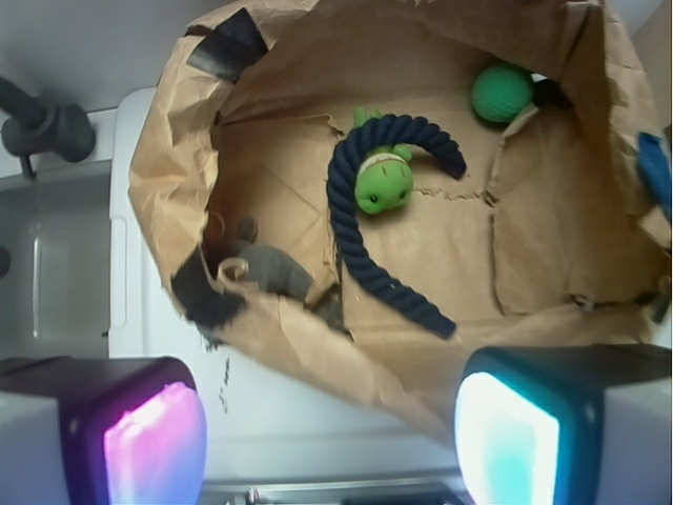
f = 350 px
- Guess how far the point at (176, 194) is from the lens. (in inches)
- ~5.9 in
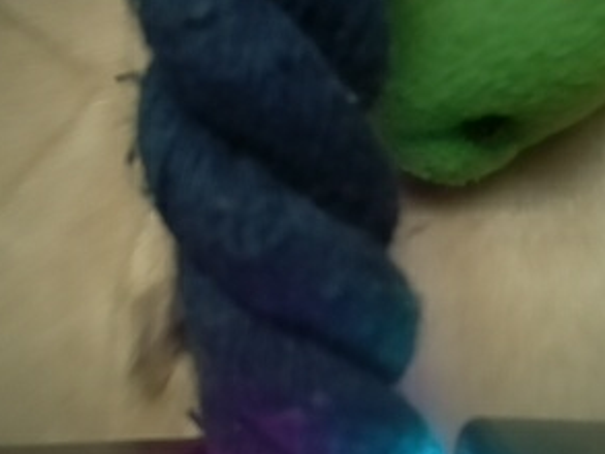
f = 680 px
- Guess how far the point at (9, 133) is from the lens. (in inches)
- ~3.5 in
